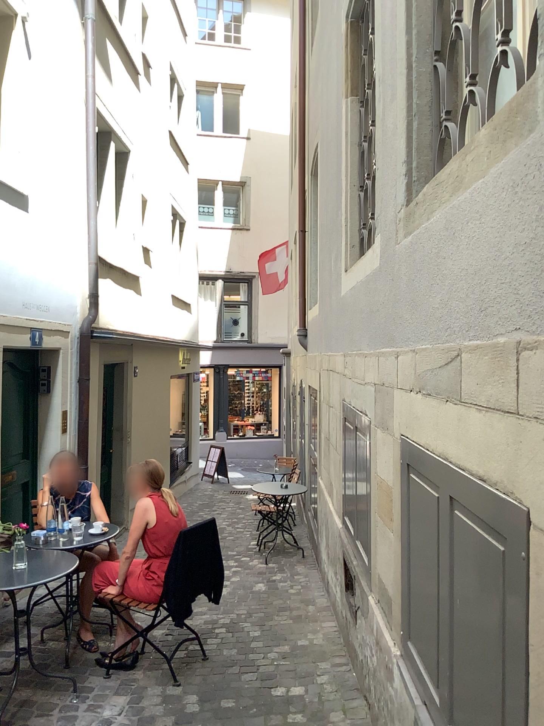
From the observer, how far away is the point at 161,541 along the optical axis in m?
3.62

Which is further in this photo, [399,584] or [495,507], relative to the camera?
[399,584]

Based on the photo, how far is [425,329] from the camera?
81.8 inches

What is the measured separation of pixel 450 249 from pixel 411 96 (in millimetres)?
993

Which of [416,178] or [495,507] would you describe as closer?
[495,507]

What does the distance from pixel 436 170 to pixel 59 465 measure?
3.18m

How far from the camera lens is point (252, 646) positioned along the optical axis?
3875 millimetres

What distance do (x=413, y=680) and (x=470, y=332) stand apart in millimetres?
1294

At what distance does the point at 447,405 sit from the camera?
5.85 feet

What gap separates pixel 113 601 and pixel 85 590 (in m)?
0.73

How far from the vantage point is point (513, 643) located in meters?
1.28

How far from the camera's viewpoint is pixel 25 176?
498 cm

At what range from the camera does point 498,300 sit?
1.40m

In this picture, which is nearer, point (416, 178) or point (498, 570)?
point (498, 570)

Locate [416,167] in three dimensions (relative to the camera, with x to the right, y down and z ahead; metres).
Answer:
(0.57, -0.76, 2.39)

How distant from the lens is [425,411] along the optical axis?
80.4 inches

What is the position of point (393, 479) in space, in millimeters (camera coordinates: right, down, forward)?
(500, 490, 2510)

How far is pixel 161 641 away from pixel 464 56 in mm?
3651

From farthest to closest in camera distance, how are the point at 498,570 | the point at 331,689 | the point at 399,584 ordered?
the point at 331,689 → the point at 399,584 → the point at 498,570

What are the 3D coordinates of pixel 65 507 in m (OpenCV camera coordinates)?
(-1.44, 1.01, 4.20)

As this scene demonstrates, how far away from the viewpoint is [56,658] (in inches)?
146

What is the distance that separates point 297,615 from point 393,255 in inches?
114

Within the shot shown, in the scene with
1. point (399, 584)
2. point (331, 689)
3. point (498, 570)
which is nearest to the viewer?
point (498, 570)
